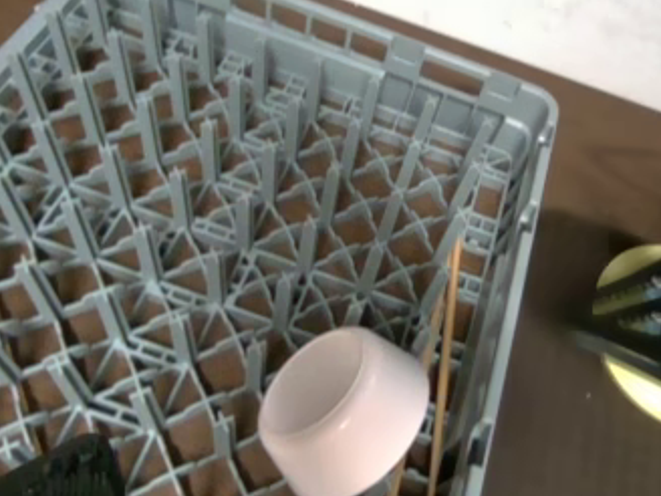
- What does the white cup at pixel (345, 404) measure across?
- 10.6cm
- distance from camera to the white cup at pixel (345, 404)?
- 39.5cm
